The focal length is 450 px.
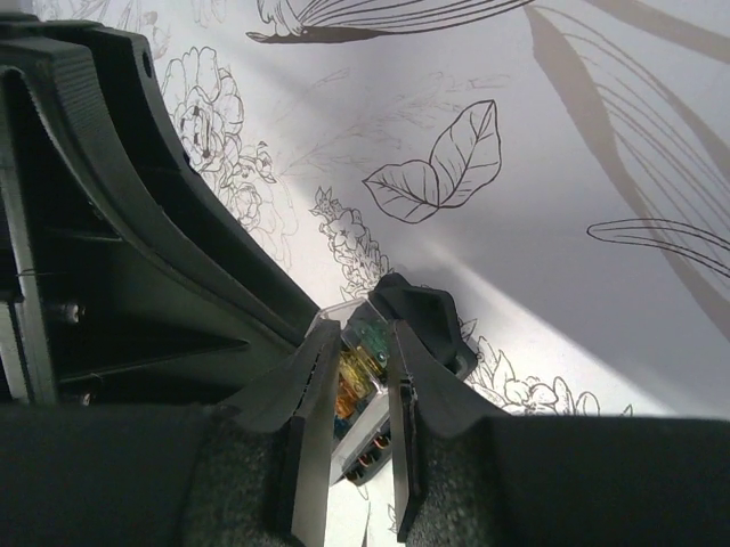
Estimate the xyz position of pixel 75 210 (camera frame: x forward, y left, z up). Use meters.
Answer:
(0.102, 0.067, 0.015)

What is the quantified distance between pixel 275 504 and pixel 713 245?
13.0 centimetres

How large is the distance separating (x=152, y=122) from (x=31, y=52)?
5.0cm

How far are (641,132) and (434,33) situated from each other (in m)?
0.085

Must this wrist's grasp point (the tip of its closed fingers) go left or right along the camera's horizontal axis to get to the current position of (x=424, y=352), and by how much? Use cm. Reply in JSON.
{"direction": "right", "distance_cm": 2.0}

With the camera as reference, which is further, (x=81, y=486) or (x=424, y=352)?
(x=424, y=352)

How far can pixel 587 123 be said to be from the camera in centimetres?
13.9

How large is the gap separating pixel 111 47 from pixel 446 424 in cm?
12.9

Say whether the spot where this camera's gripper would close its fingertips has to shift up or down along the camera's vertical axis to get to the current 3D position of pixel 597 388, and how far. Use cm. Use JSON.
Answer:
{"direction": "down", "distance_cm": 1.9}

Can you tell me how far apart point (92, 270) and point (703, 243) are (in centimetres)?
16.4

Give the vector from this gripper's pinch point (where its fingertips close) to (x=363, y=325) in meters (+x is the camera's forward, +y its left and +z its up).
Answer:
(0.024, -0.004, -0.001)

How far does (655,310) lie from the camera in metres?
0.133

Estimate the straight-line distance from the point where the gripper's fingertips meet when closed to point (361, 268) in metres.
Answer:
0.062

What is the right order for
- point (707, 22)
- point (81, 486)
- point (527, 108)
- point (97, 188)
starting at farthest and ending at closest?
1. point (527, 108)
2. point (707, 22)
3. point (97, 188)
4. point (81, 486)

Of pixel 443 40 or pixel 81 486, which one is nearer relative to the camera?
pixel 81 486

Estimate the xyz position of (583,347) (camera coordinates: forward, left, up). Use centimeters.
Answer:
(14.7, -7.1, -2.3)

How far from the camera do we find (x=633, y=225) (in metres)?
0.134

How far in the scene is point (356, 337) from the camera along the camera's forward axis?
0.169 meters

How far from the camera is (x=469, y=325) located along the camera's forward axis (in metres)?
0.174

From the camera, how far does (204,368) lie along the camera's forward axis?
139 millimetres

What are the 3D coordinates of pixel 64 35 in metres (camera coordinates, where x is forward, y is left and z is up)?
(0.110, 0.075, 0.060)

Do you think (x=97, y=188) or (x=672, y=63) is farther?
(x=672, y=63)

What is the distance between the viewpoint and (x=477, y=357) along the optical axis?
17.3 centimetres

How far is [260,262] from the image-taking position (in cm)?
15.7

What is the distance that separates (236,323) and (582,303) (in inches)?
4.33

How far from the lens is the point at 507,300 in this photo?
0.163m

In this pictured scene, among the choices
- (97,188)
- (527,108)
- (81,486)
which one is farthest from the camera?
(527,108)
